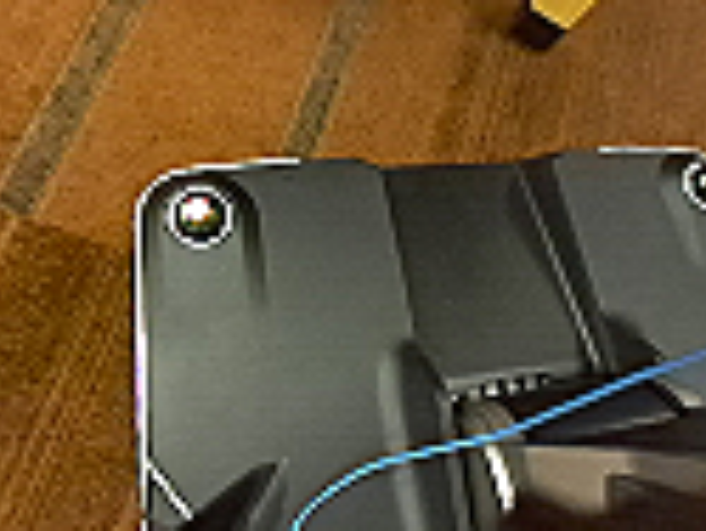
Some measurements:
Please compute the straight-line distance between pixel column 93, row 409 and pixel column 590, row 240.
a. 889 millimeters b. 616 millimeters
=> b
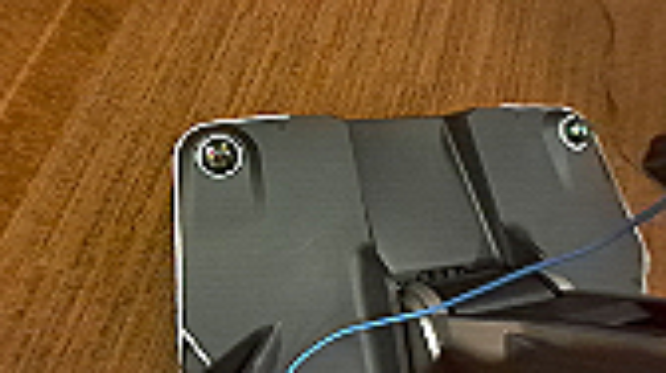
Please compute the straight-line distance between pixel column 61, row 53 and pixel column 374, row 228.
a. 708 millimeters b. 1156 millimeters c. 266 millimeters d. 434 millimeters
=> a
